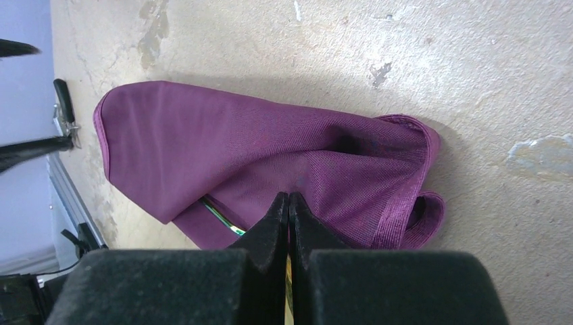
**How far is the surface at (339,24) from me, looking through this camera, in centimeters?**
About 12.4 centimeters.

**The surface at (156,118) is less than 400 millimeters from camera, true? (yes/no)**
yes

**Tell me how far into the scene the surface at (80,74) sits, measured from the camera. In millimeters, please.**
Roughly 359 millimeters.

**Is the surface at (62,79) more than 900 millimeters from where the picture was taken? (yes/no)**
no

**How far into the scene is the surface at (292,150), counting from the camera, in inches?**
It's 4.8 inches away.

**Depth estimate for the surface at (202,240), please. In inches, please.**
Looks like 8.2 inches.

